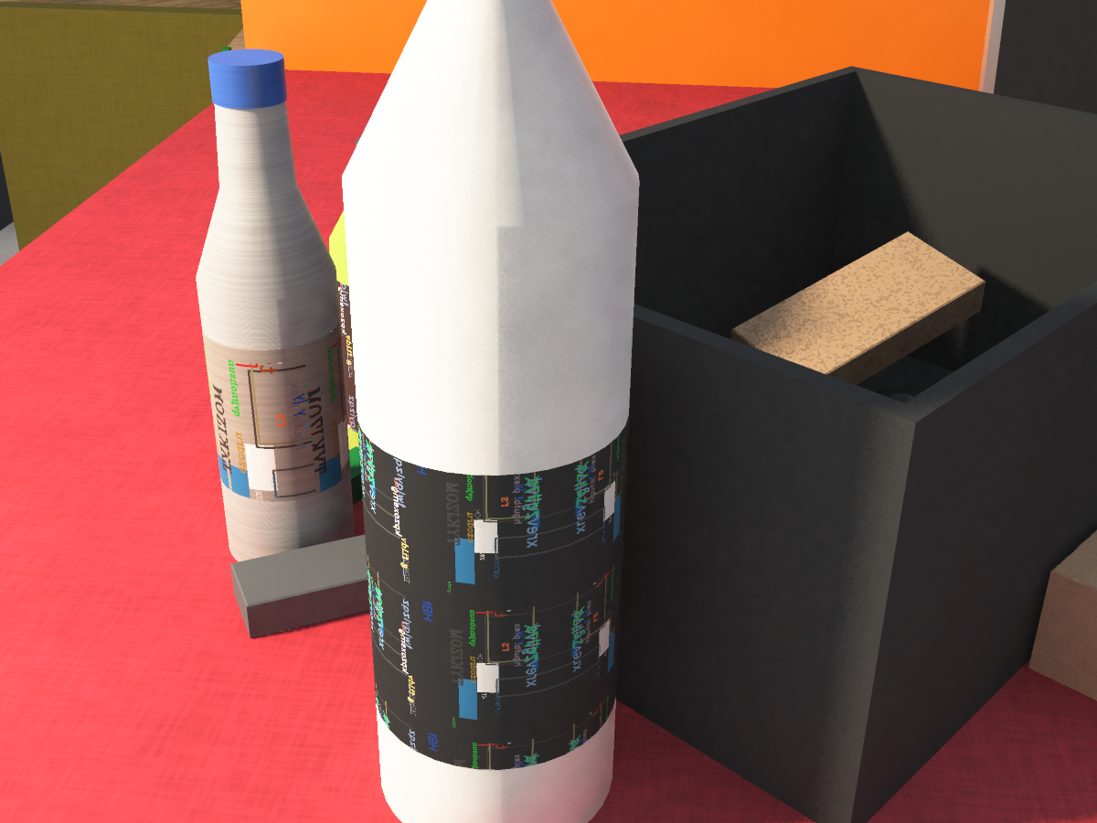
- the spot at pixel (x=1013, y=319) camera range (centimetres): 75.8
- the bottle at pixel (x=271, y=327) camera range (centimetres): 54.8
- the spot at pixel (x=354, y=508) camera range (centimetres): 65.6
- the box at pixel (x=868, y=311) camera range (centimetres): 68.3
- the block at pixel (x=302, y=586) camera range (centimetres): 56.6
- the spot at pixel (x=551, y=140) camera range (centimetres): 35.2
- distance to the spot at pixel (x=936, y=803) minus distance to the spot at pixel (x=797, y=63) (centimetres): -93.0
